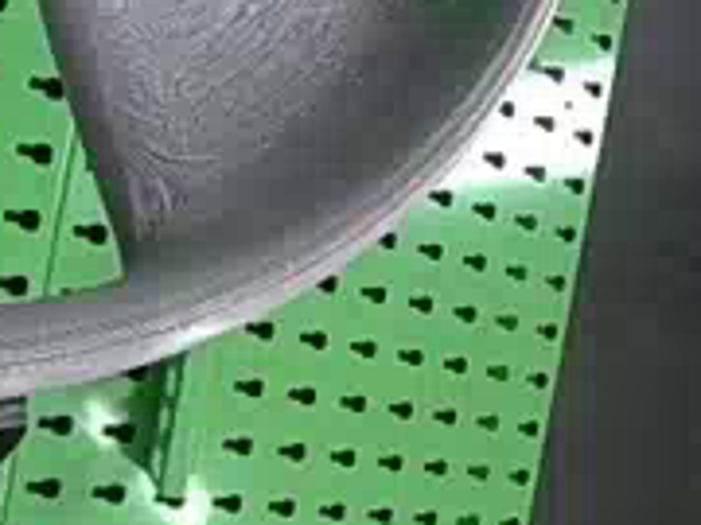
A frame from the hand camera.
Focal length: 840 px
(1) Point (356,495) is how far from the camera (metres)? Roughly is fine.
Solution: 0.75 m
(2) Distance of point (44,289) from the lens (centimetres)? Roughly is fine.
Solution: 63 cm
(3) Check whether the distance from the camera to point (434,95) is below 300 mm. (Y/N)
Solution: Y
